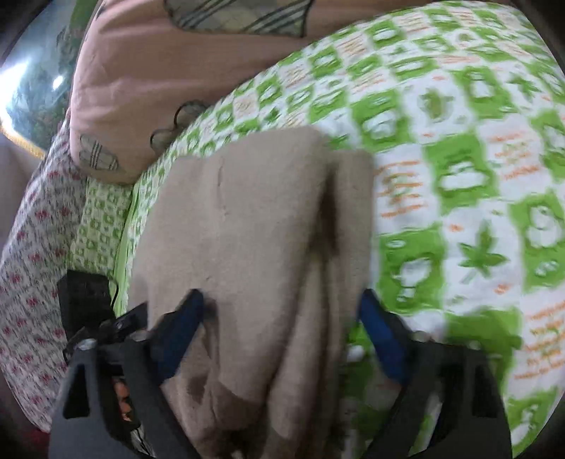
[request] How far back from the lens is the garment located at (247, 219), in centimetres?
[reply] 11.4cm
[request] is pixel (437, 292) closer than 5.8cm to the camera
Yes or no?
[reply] no
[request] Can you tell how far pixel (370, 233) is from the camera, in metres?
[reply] 0.114m
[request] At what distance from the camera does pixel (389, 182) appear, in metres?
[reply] 0.116m
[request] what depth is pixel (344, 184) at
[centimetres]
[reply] 11.3cm
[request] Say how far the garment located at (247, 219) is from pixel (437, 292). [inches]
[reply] 4.1in
